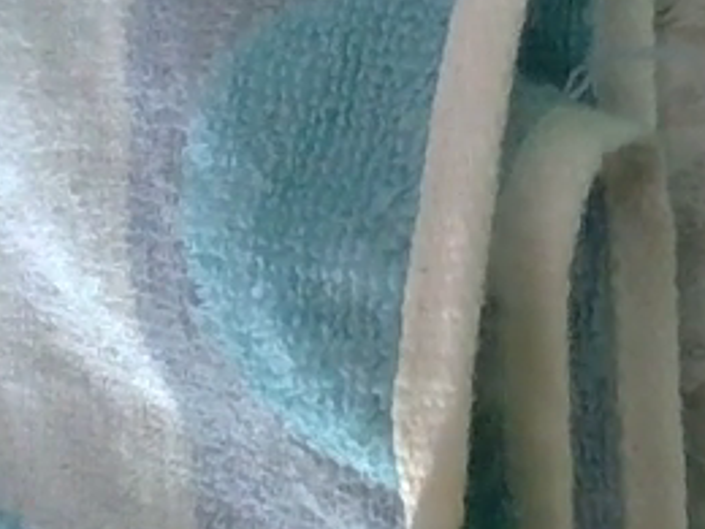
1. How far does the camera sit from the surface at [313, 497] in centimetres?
10.5 cm or so.
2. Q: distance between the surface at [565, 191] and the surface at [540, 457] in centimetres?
Close to 2.4 cm.
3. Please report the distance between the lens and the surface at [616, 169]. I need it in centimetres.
Roughly 10.1 cm.
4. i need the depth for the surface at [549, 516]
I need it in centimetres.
Roughly 9.5 cm.
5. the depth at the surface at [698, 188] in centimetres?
That's 10.7 cm.
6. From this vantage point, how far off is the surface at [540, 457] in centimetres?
It's 9.4 cm away.
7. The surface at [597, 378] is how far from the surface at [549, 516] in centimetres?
They're about 1.5 cm apart.
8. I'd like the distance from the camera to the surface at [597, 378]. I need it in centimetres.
Around 10.2 cm.
